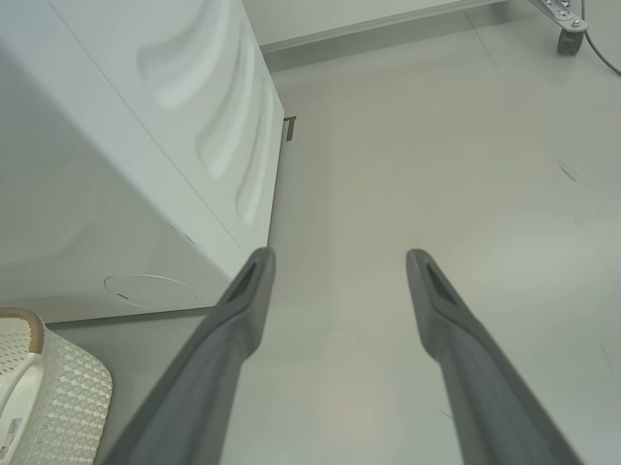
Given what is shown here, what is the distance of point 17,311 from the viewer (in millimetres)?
389

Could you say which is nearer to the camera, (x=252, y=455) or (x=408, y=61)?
(x=252, y=455)

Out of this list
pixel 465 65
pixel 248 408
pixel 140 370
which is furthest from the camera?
pixel 465 65

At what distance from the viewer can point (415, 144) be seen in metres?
0.619

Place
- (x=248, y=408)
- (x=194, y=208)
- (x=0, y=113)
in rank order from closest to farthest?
(x=0, y=113), (x=194, y=208), (x=248, y=408)

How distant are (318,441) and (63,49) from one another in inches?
16.10

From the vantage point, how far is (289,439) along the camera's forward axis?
14.38 inches

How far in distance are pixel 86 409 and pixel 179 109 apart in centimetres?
36.8

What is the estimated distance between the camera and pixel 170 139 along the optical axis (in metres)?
0.329

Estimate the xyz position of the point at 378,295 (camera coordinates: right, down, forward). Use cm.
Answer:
(9.0, 8.4, 44.9)

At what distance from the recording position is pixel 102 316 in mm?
493

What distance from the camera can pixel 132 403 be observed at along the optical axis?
0.440m

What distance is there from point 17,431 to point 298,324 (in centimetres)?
30.5

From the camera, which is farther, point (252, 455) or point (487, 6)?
point (487, 6)

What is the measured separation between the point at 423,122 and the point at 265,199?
1.113 ft

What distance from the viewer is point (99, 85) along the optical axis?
255 millimetres

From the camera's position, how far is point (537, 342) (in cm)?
35.7

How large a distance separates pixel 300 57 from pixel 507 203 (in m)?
0.732

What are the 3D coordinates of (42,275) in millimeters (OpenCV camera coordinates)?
(-313, 50, 394)

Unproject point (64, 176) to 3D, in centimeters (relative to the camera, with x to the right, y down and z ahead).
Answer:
(-19.7, -4.4, 27.5)

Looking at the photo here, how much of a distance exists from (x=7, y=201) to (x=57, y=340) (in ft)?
0.611

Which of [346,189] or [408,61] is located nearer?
[346,189]

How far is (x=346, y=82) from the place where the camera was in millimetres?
821
